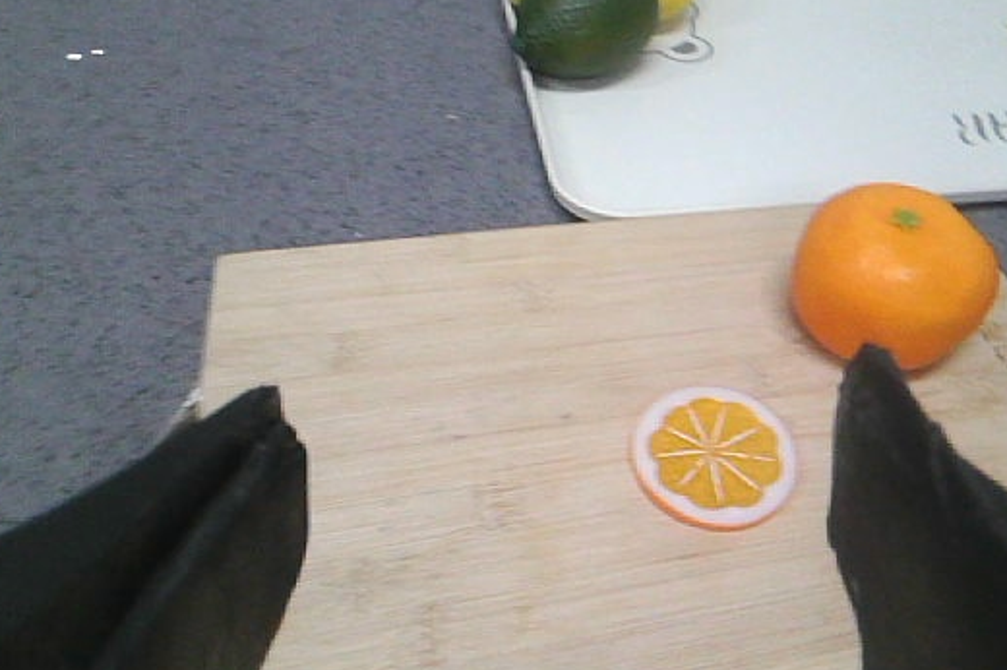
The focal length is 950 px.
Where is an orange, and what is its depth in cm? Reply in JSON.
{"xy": [893, 274], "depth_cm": 34.1}
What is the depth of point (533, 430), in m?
0.333
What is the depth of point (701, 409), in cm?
34.3
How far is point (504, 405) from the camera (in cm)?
34.0
